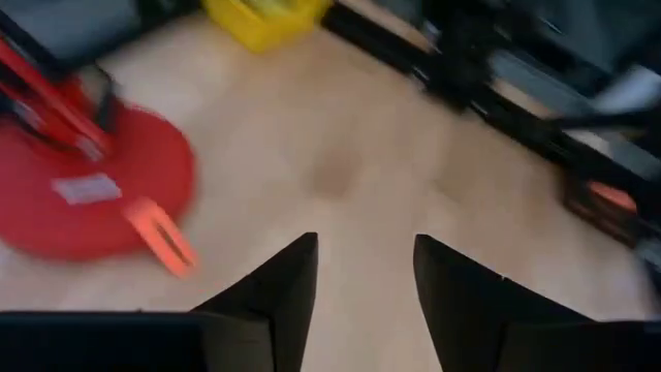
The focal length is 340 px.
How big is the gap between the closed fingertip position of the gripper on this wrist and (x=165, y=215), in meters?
0.19

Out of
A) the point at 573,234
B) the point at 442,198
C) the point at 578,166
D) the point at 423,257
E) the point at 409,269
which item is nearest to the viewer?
the point at 423,257

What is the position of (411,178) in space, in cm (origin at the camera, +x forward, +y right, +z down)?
(41.4, 9.6, -1.4)

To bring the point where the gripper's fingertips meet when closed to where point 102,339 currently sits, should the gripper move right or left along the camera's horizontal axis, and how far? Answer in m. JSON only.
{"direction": "left", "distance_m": 0.035}

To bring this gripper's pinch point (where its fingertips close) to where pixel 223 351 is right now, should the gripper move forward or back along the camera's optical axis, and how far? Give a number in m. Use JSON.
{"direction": "back", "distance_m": 0.071}

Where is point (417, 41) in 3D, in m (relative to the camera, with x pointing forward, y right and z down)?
(0.628, 0.159, -0.278)

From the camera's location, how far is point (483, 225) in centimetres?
41.1

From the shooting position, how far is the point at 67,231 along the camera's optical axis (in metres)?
0.23

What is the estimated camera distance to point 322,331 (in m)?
0.27

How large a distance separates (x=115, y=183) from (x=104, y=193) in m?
0.01

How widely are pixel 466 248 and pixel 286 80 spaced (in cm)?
30.5

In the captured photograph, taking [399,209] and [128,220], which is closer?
[128,220]

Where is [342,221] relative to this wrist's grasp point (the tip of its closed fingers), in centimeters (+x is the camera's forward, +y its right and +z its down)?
(23.3, -0.1, 1.4)

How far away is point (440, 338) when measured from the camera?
0.278ft

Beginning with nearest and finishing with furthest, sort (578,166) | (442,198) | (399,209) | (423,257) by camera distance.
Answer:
(423,257)
(399,209)
(442,198)
(578,166)

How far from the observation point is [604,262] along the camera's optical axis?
0.45 metres

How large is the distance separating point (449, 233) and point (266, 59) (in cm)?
32.3

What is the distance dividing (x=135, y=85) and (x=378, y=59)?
1.183 feet

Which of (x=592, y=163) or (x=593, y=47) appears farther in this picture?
(x=593, y=47)

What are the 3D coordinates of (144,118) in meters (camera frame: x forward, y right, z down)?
(0.298, -0.170, -0.064)

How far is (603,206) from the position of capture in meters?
0.47

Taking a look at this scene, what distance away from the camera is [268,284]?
69 millimetres

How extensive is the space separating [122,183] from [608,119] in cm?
61.3

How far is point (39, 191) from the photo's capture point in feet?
0.76

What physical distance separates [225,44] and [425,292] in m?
0.44

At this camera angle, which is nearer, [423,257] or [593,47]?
[423,257]

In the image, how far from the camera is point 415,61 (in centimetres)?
55.0
